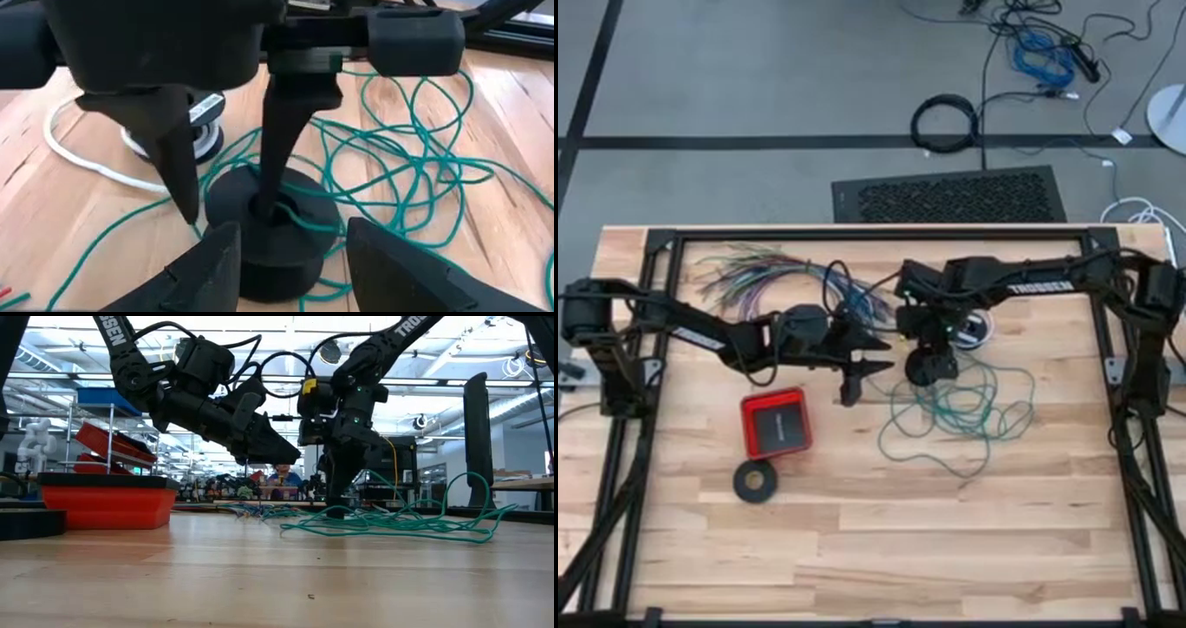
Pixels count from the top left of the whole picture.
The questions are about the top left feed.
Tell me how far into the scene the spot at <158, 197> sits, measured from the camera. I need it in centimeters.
23.5 cm

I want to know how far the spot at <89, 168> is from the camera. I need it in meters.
0.243 m

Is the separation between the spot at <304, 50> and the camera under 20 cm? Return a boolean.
true

